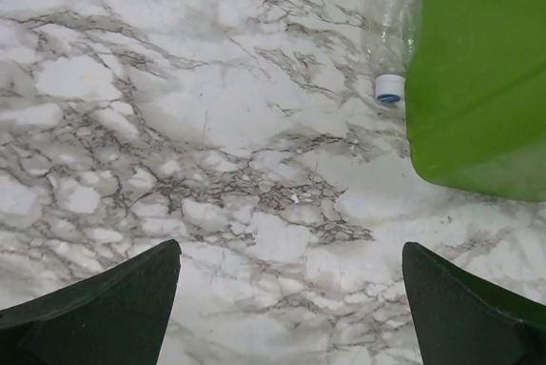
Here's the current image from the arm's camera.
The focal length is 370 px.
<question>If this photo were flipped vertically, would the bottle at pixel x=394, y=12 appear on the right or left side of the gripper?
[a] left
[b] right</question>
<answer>b</answer>
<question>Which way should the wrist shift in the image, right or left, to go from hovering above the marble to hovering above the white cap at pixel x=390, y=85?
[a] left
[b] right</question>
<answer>b</answer>
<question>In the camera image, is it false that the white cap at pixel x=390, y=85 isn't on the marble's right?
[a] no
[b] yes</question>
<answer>b</answer>
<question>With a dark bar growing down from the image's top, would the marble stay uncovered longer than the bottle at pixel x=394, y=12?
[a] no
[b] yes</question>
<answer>b</answer>
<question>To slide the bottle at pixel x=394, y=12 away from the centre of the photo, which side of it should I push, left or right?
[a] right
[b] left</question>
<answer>b</answer>
